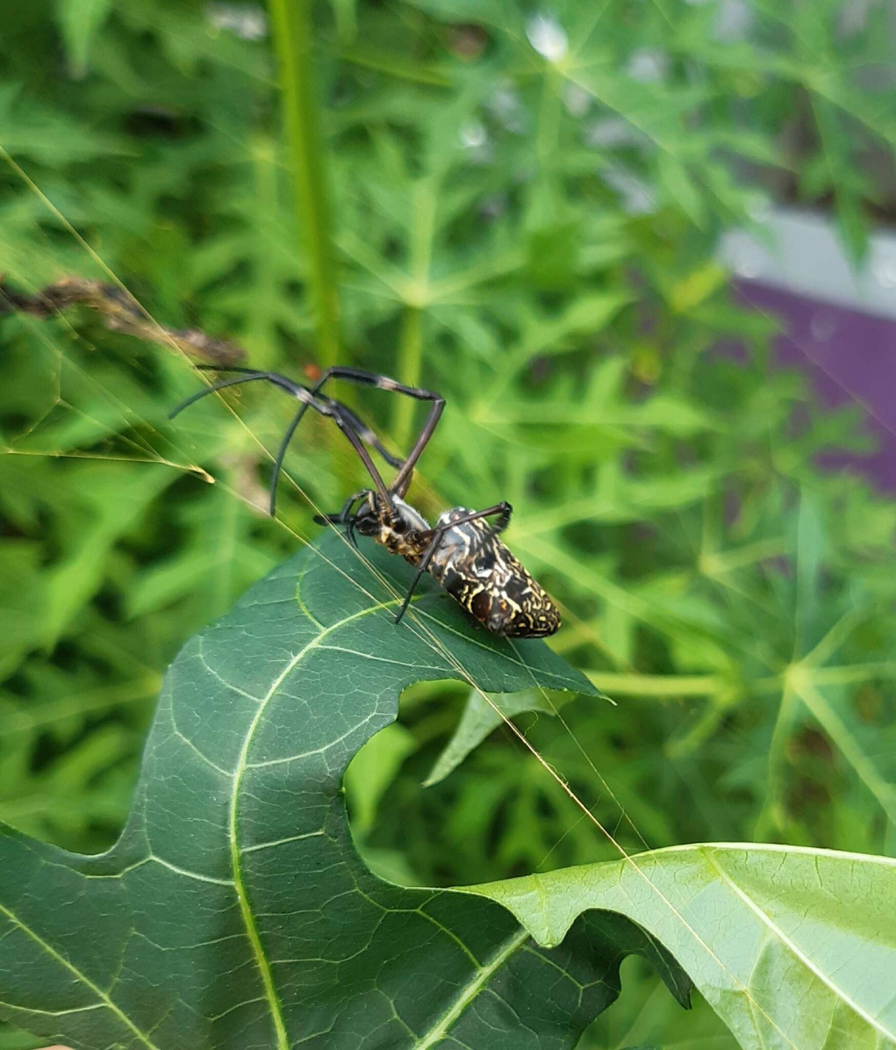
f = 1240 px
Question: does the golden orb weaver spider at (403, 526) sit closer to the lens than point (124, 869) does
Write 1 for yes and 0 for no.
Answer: 0

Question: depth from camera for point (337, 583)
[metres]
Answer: about 0.14 m

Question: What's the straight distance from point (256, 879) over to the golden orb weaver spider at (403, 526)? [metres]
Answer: about 0.06 m

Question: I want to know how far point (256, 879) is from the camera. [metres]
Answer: about 0.13 m

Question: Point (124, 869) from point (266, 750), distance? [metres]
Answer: about 0.02 m

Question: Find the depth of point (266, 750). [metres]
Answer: about 0.13 m

